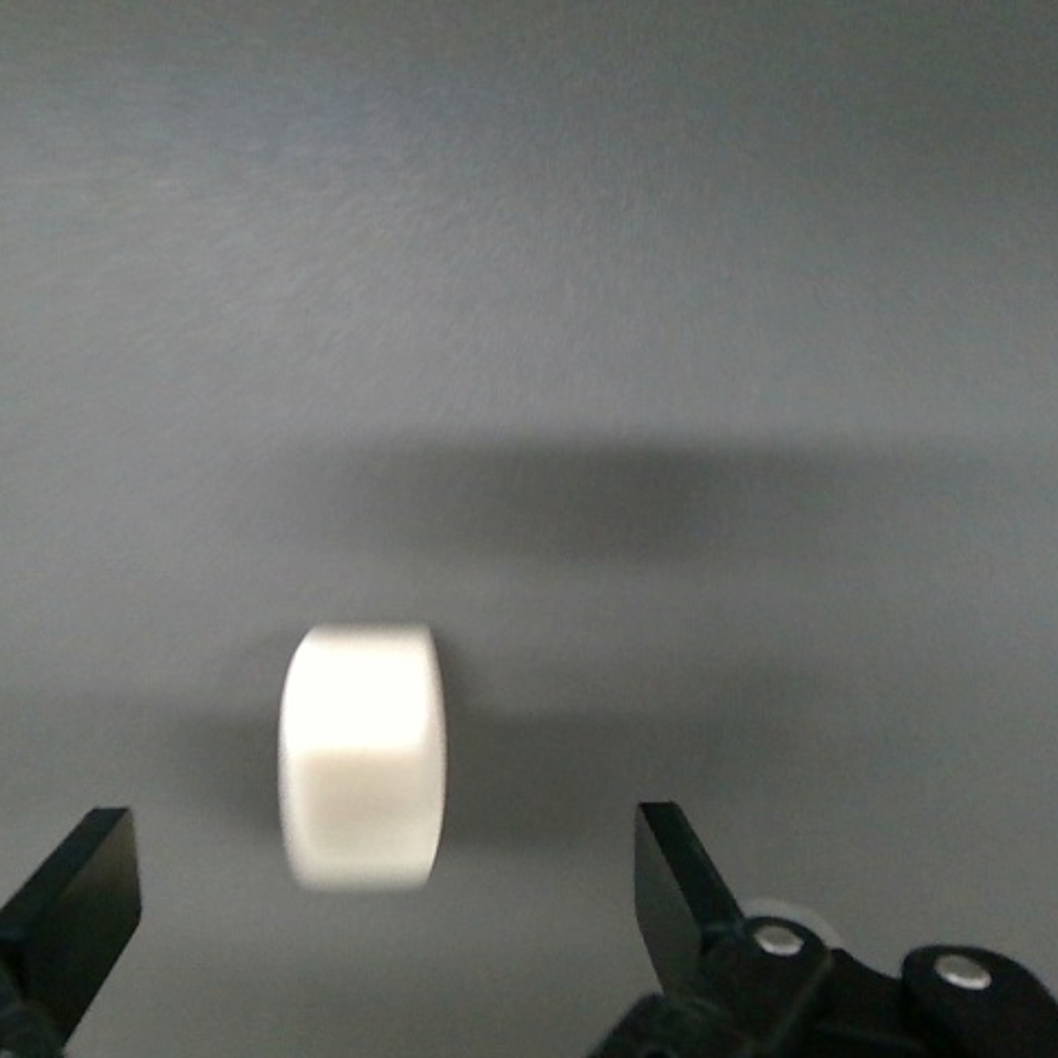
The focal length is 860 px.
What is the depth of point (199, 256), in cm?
20.2
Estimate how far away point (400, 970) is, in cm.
23.9
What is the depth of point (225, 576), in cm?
21.7
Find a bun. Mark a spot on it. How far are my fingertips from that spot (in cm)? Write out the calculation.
Where the fingertips would meet: at (389, 861), depth: about 16.4 cm
Bun: at (362, 752), depth: about 19.2 cm
Ahead = object depth - fingertip depth = 19.2 - 16.4 = 2.8 cm
Right of the fingertips: about -0.8 cm
Down from the fingertips: about -1.4 cm
Distance = sqrt(ahead^2 + right^2 + down^2) = sqrt(2.8^2 + (-0.8)^2 + (-1.4)^2) = 3.2 cm
